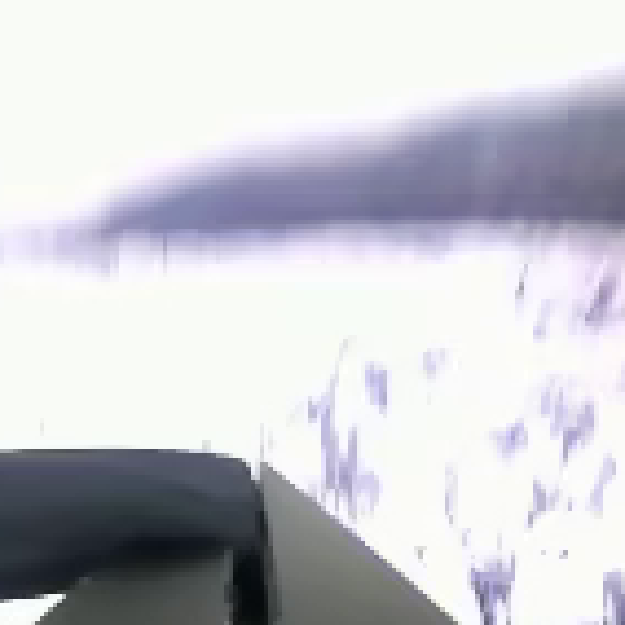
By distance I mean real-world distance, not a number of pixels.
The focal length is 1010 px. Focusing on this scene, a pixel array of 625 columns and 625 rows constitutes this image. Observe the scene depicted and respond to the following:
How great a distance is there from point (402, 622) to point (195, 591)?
24 millimetres

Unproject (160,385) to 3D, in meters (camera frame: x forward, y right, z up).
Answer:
(0.723, -0.110, -0.052)

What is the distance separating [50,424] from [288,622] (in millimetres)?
615

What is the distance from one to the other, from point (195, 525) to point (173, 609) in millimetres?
23

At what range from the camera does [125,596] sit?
0.363 ft

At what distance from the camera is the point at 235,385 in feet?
2.397

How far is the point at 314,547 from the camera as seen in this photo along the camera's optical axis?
0.129 m

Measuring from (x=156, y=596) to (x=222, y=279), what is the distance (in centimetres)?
67.6

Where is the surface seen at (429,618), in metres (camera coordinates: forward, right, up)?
(0.109, 0.013, -0.033)

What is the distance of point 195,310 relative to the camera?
0.764m

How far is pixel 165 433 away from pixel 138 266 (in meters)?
0.149

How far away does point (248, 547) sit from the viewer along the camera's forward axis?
135 mm

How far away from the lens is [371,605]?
0.112 meters

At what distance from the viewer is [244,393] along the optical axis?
727mm

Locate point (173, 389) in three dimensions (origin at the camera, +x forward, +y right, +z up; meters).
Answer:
(0.722, -0.100, -0.056)

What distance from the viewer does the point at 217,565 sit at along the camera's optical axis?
0.409 ft

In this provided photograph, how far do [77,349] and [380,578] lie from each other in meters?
0.639

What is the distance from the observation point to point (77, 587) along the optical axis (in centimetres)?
11.3
